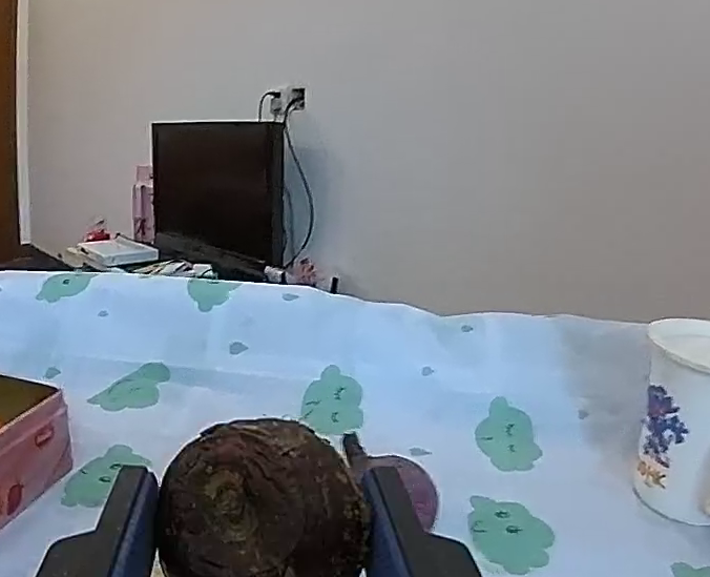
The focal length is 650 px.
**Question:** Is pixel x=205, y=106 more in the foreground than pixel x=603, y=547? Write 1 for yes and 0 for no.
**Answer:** 0

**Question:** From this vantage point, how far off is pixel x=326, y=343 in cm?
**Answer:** ~47 centimetres

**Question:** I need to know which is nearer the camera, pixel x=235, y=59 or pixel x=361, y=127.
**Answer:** Pixel x=361, y=127

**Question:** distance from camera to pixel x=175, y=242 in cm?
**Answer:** ~231 centimetres

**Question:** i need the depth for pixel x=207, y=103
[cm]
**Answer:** ~230 centimetres

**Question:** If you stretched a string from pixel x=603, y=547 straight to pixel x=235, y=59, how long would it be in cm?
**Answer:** ~215 centimetres

